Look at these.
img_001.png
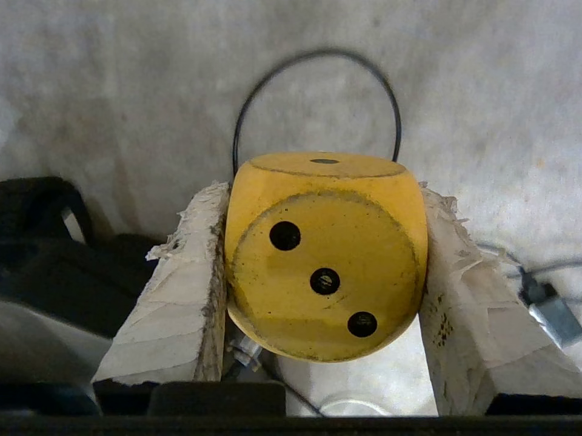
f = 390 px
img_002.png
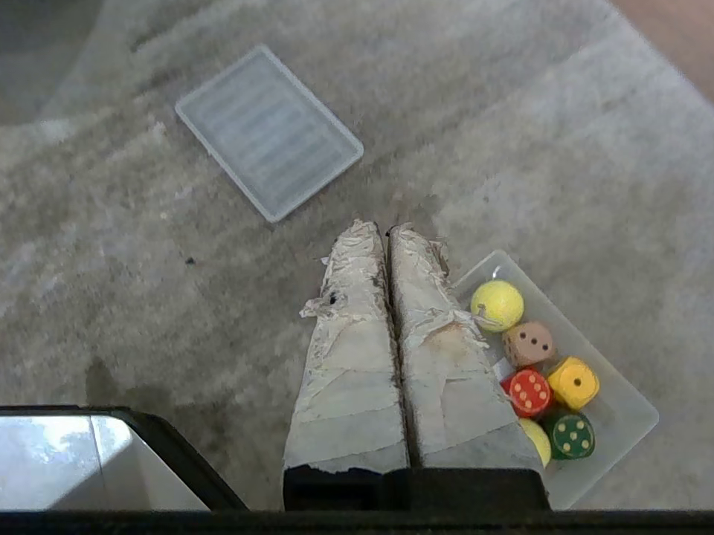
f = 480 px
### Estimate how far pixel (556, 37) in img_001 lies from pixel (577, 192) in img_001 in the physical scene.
About 0.200 metres.

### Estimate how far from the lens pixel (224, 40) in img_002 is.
I'd estimate 0.810 metres.

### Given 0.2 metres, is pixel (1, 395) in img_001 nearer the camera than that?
no

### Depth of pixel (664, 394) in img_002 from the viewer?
Around 0.619 metres.

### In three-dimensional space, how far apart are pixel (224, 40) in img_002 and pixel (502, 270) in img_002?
Best guess: 0.600 metres.

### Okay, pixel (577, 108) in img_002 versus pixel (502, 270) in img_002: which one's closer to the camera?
Pretty sure it's pixel (502, 270) in img_002.

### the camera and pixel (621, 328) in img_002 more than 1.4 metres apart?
no

